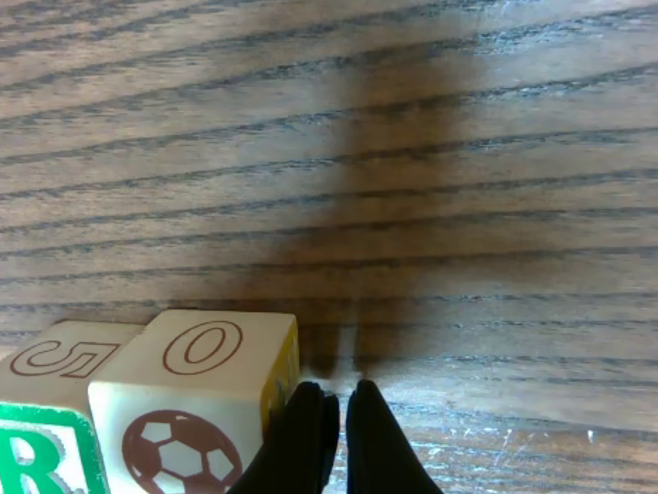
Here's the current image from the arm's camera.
Distance of the spot at pixel [180, 77] from the lens (m)? Answer: 0.087 metres
What depth does the camera see the spot at pixel [75, 209] at (m)? Answer: 0.099 metres
The spot at pixel [44, 159] — depth (m)? Answer: 0.096 metres
What is the distance between the camera and the spot at pixel [358, 341] (m)? Answer: 0.100 metres
